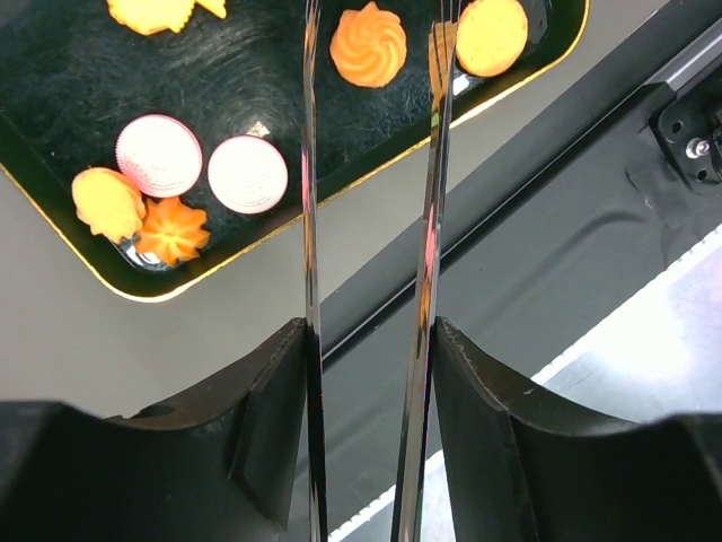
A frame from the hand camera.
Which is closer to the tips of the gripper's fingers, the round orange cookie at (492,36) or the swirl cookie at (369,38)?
The swirl cookie.
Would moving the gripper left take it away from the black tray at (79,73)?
No.
